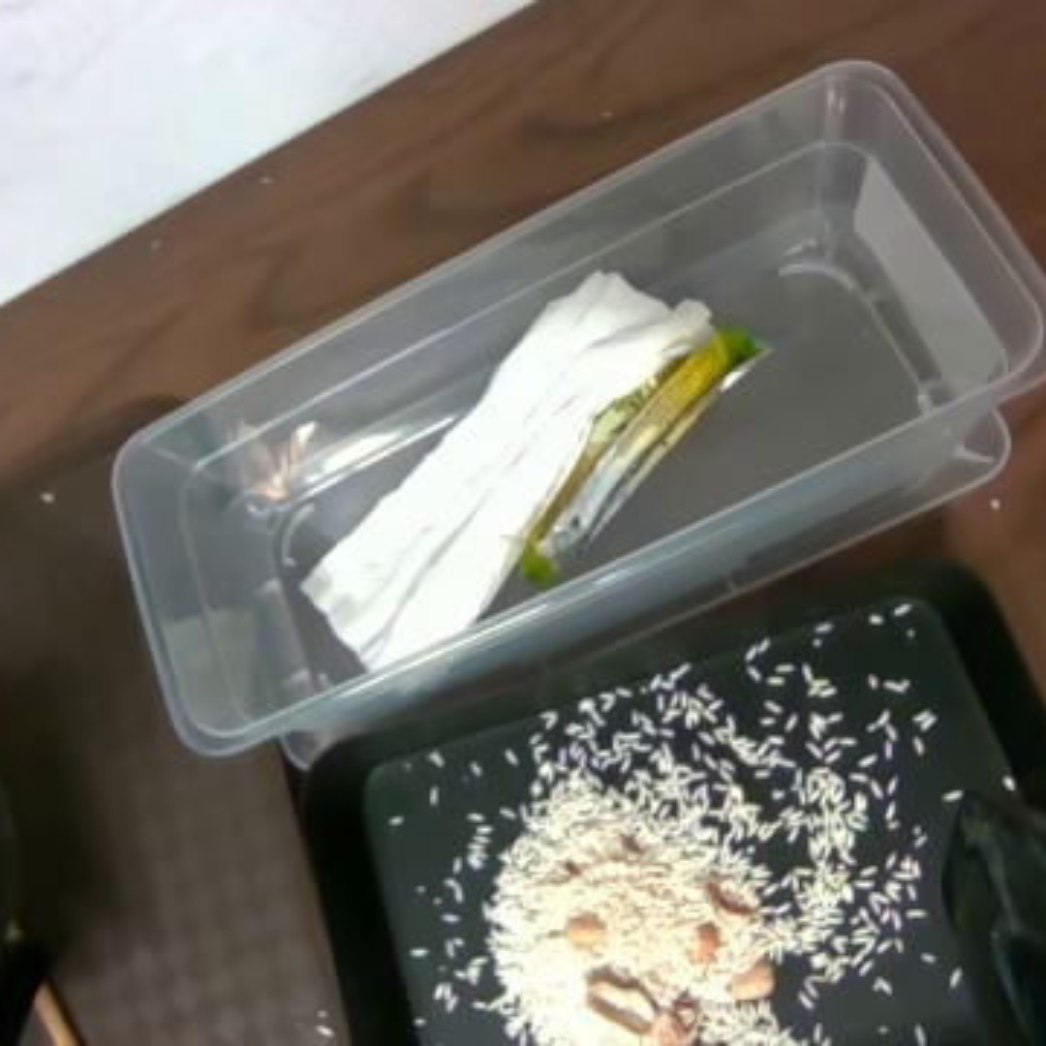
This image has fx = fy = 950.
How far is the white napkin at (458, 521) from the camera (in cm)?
40.2
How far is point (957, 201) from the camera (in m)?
0.294
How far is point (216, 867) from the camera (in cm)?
42.0
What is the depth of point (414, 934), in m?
0.388
